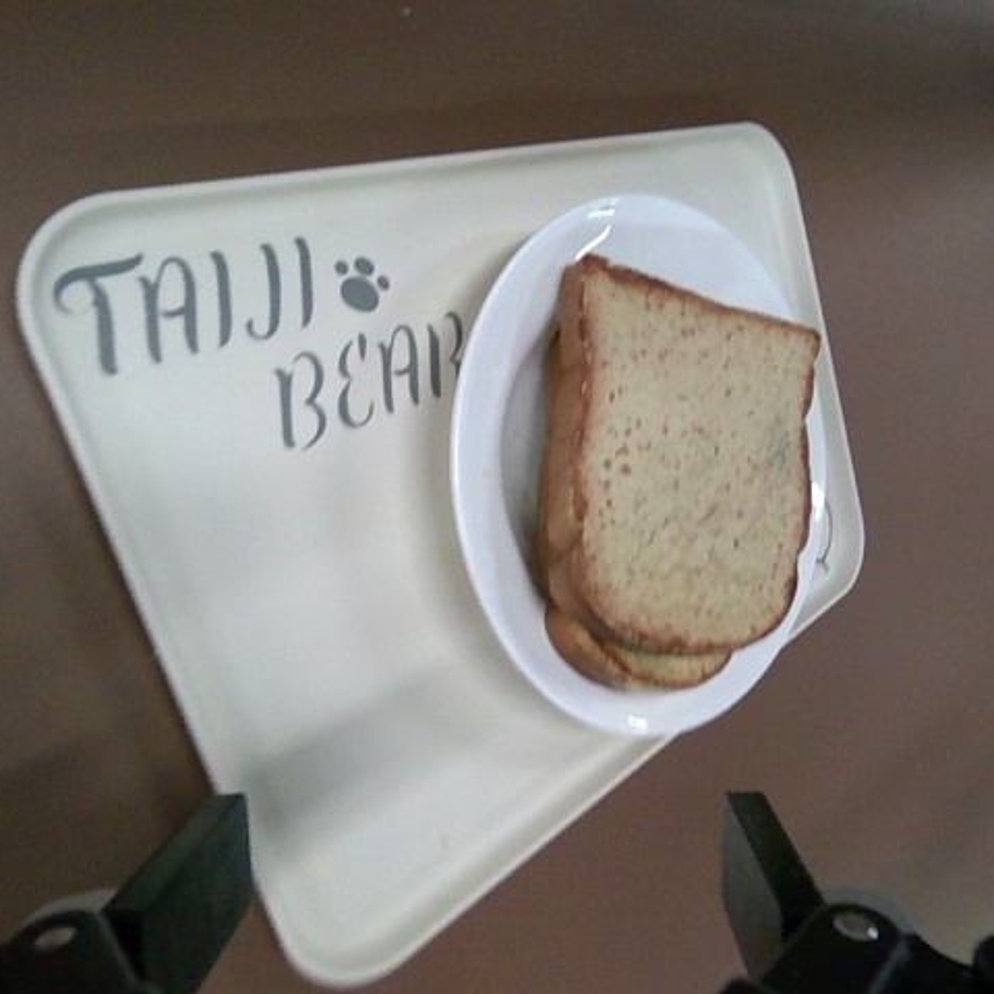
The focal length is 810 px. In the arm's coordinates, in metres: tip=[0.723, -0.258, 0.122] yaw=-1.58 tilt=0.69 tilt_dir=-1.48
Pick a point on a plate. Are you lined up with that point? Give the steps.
Plate: at (495, 415)
Going straight down, the gripper lands at: (265, 694)
Offset right in the image ≈ 0.092 m
Offset up in the image ≈ 0.094 m
Image right, in the arm's axes = (cos(yaw), sin(yaw)) = (cos(-1.58), sin(-1.58)) = (-0.009, -1.000)
Image up, in the arm's axes = (-sin(yaw), cos(yaw)) = (1.000, -0.009)
Move = offset right * image right + offset up * image up = 0.092 * (-0.009, -1.000) + 0.094 * (1.000, -0.009) = (0.093, -0.093) m
Target = tip + move = (0.723, -0.258) + (0.093, -0.093) = (0.816, -0.351) m
Length of the move = sqrt(0.093^2 + (-0.093)^2) = 0.132 m
Lined up (within 0.02 m)? 0.132 >= 0.02, so no
